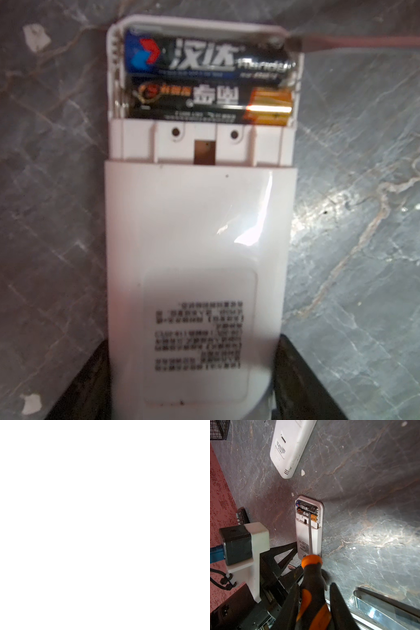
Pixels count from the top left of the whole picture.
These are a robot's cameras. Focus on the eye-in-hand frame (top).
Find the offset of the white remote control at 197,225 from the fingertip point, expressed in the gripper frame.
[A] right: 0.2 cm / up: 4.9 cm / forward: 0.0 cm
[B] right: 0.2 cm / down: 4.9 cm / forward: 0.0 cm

[A]

